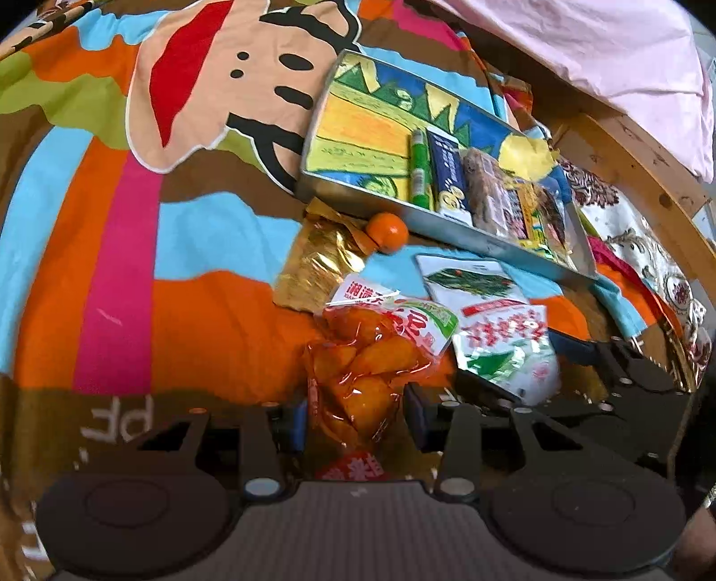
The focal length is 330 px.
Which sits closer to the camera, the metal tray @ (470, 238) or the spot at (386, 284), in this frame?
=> That would be the spot at (386, 284).
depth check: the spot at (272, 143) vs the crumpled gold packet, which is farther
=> the spot at (272, 143)
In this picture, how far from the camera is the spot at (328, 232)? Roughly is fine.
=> Roughly 9 inches from the viewpoint.
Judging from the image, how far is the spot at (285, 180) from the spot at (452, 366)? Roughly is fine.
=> It's about 8 inches.
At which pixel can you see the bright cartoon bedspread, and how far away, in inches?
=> (112, 250), 6 inches
